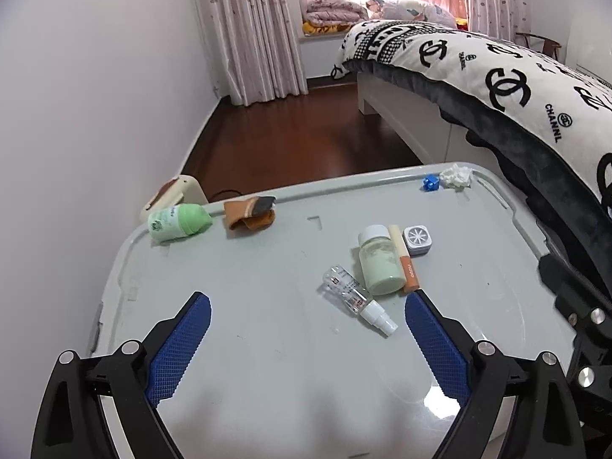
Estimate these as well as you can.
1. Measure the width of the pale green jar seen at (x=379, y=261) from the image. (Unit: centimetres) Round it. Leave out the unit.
4
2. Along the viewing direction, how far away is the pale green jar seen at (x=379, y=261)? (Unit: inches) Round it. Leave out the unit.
10
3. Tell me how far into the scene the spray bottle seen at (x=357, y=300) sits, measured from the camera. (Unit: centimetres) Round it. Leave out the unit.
24
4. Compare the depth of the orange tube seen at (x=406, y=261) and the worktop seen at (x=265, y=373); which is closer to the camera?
worktop
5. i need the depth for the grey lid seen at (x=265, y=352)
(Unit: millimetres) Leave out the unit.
234
